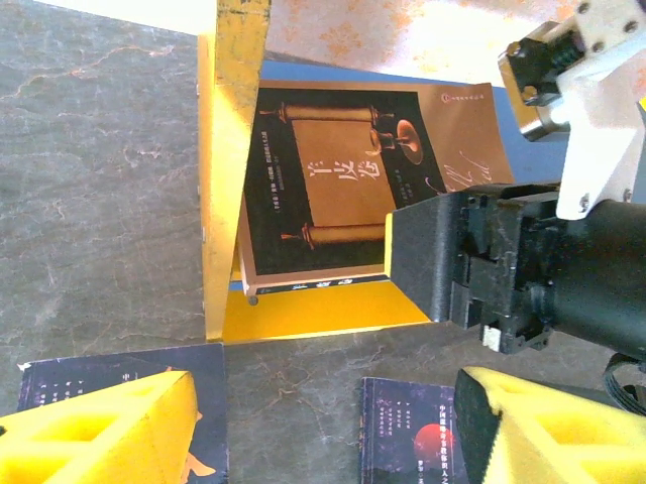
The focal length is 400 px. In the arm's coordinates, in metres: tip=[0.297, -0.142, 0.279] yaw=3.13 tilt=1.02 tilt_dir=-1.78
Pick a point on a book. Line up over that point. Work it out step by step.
Book: at (62, 378)
Going straight down, the gripper lands at: (229, 448)
Gap right in the image: about -0.130 m
Gap up in the image: about 0.046 m
Image right, in the arm's axes = (cos(yaw), sin(yaw)) = (cos(3.13), sin(3.13)) = (-1.000, 0.012)
Image up, in the arm's axes = (-sin(yaw), cos(yaw)) = (-0.012, -1.000)
Move = gap right * image right + gap up * image up = -0.130 * (-1.000, 0.012) + 0.046 * (-0.012, -1.000) = (0.129, -0.048) m
Goal = tip + move = (0.297, -0.142) + (0.129, -0.048) = (0.426, -0.190) m
Distance to move = sqrt(0.129^2 + (-0.048)^2) = 0.138 m
Already lined up (within 0.02 m)? 0.138 >= 0.02, so no
